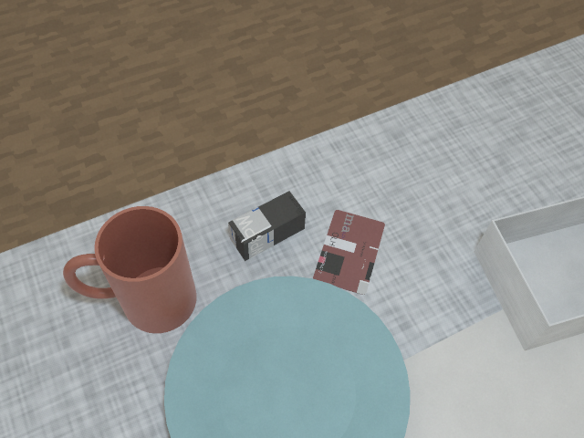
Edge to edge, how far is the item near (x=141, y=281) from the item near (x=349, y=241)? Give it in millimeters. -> 114
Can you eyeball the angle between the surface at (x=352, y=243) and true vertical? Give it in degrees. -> 90
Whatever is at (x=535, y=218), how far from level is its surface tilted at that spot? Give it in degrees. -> 90
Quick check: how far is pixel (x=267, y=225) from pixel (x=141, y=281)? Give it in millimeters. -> 155
